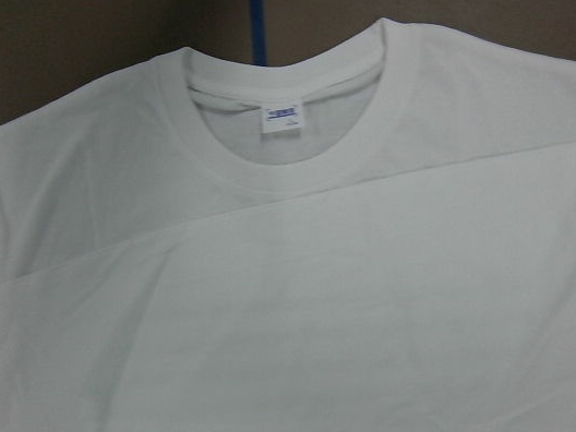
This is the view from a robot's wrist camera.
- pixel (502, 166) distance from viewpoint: 36.1 centimetres
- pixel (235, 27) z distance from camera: 38.6 centimetres
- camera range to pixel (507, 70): 36.8 centimetres
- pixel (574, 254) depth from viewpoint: 34.8 centimetres
